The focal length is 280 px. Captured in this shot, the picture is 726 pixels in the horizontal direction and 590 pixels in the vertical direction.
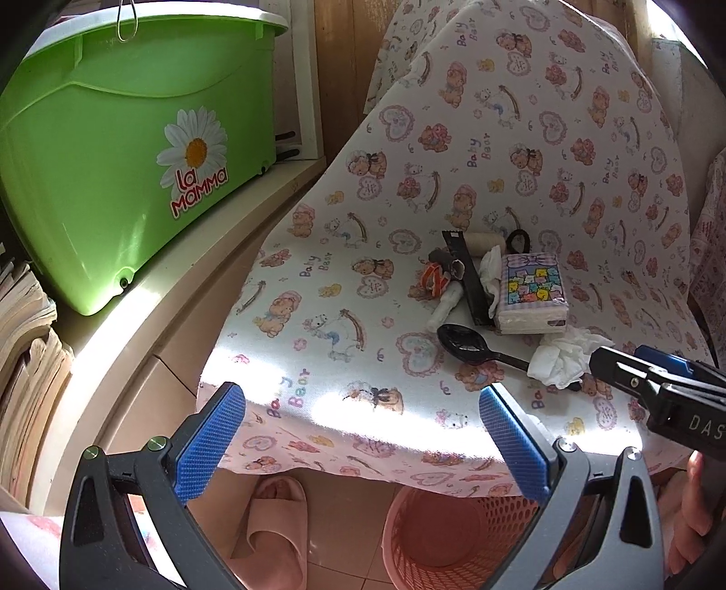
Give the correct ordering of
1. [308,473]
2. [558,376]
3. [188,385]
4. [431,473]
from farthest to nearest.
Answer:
[308,473], [188,385], [431,473], [558,376]

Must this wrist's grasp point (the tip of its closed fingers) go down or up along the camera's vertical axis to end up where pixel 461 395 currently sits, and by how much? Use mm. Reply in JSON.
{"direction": "down", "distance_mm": 22}

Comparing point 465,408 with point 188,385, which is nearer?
point 465,408

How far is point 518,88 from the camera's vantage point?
0.179 m

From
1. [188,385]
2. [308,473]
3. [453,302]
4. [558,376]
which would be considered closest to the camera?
[558,376]

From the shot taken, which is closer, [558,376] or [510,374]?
[558,376]

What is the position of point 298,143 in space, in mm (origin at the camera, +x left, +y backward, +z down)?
(112, -432, -285)

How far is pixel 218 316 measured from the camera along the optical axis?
287mm

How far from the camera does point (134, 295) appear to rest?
0.204 m

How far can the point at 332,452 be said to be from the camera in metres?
0.171

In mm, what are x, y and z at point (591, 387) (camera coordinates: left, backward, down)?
(-170, -147, 62)

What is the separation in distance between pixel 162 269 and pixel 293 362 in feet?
0.599

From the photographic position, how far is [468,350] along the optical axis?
6.64 inches

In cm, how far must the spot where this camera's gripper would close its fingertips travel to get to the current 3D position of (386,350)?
5.7

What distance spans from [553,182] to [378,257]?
21.0 centimetres

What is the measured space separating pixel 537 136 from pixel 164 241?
0.404 m

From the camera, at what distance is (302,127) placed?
1.334ft

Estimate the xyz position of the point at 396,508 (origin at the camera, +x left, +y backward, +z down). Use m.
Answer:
(-0.042, -0.264, 0.244)

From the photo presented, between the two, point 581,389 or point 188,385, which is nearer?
point 581,389

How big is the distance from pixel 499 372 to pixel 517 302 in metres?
0.051

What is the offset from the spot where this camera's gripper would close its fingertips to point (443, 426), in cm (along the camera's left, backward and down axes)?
(-4.7, -1.3, 3.6)

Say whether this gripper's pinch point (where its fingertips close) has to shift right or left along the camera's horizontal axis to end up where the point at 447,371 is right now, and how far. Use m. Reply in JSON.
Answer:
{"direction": "right", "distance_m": 0.056}

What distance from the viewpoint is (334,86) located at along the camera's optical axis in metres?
0.474

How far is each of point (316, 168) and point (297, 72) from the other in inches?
7.16

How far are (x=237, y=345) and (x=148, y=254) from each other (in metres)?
0.155

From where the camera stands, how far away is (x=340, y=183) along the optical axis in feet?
0.819

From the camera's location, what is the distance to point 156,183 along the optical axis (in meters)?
0.202
